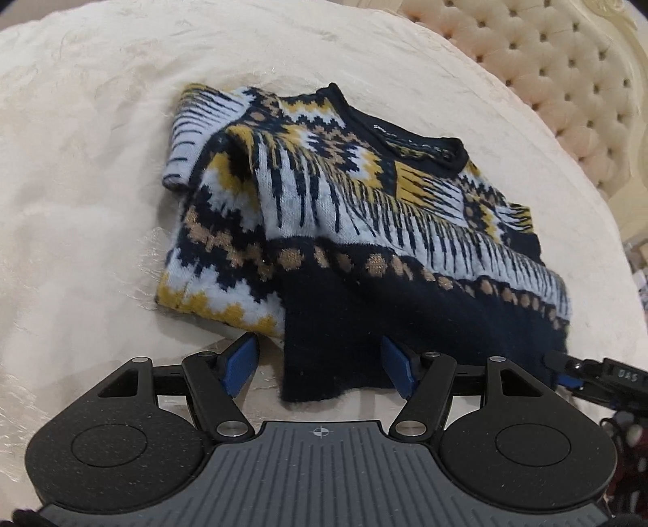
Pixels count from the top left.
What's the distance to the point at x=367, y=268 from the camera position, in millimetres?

131 mm.

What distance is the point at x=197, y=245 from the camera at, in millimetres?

124 mm.

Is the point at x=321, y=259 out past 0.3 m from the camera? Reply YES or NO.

NO.

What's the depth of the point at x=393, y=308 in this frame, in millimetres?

138 mm.

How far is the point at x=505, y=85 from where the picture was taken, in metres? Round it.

0.81 m.

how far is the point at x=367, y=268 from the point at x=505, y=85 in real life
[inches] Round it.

47 in.

